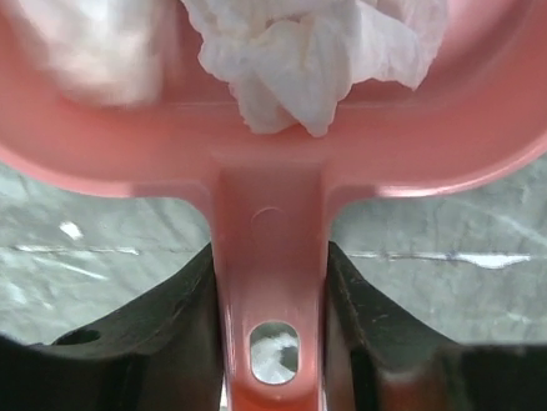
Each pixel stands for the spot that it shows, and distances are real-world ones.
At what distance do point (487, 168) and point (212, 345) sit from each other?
72 mm

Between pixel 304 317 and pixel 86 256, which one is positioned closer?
pixel 304 317

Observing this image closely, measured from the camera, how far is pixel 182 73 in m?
0.120

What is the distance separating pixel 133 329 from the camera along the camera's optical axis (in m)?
0.081

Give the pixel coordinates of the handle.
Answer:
(270, 304)

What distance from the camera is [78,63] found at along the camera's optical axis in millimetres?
109

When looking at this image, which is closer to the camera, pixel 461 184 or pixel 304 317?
pixel 461 184

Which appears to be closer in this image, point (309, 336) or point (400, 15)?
point (400, 15)

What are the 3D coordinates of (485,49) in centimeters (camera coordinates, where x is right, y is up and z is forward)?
(5.1, 3.7, 11.4)

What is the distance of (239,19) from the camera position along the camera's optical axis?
101 millimetres

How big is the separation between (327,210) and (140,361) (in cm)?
5.9

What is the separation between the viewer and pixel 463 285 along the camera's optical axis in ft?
0.556

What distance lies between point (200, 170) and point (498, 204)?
0.093 meters

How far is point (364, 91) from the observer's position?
120mm

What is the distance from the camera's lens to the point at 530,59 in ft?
0.350

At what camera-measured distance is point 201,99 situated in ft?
0.406

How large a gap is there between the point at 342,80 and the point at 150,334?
0.063 meters

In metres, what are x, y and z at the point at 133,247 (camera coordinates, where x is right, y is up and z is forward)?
(-0.047, -0.014, 0.166)
